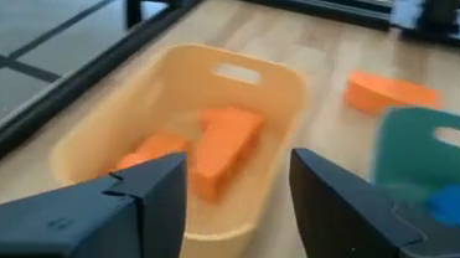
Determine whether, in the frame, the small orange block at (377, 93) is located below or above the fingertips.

above

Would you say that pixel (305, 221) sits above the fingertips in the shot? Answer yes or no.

no

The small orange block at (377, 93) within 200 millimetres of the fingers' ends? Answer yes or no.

no

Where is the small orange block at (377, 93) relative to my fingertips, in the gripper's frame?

right 179 millimetres, down 88 millimetres, forward 312 millimetres

